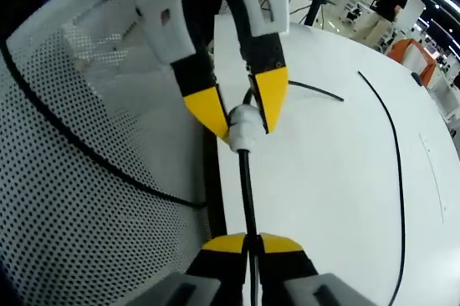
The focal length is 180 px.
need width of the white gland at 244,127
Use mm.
23
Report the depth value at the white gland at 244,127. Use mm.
106
